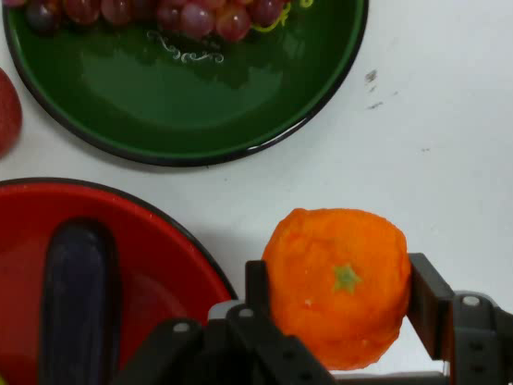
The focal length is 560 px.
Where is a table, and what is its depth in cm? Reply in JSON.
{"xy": [468, 148], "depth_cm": 35.6}
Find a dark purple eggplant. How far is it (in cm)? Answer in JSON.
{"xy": [80, 315], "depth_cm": 29.0}
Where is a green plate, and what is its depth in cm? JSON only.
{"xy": [190, 103], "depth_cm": 35.5}
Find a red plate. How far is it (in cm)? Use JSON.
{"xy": [6, 230], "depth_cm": 32.7}
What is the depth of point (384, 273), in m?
0.17
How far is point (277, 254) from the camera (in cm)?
18.2
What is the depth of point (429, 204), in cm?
34.8
